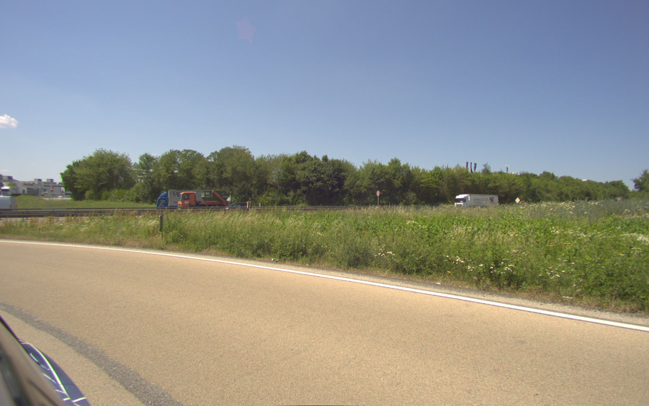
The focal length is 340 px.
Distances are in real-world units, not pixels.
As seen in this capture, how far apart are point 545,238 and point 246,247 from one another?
23.2 ft

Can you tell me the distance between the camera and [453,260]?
6.57m

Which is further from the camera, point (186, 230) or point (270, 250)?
point (186, 230)

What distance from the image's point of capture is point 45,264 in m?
8.18

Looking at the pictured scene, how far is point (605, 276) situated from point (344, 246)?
479 centimetres

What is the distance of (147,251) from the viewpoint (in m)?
9.73

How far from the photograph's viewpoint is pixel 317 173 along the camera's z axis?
78.9 meters

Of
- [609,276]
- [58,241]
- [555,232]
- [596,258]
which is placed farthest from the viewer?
[58,241]

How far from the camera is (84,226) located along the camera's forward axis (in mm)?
16533

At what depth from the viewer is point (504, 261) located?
5601mm

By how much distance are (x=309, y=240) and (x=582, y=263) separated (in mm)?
5181

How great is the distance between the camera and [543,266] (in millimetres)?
5417

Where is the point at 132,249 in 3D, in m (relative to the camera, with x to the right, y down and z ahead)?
(-5.70, 1.40, 10.29)

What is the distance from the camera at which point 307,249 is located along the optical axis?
317 inches

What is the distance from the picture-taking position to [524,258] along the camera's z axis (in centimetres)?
530

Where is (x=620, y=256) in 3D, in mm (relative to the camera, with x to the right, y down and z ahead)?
(4569, 803, 5123)

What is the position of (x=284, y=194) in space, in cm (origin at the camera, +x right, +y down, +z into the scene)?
(-819, -160, 7940)

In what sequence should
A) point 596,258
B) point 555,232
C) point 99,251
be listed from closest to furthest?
point 596,258, point 555,232, point 99,251

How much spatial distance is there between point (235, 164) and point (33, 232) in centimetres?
6250

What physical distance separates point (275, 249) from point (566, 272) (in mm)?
5805

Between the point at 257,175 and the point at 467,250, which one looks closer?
the point at 467,250

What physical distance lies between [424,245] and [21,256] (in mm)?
10904
